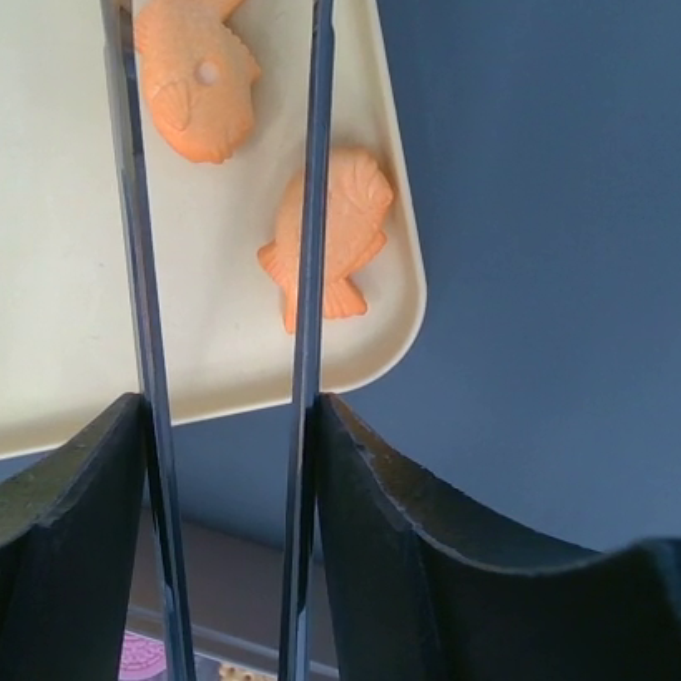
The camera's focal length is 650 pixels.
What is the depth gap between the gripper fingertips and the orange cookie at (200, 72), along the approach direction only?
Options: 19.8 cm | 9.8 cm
9.8 cm
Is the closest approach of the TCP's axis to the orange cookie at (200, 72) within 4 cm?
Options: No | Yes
Yes
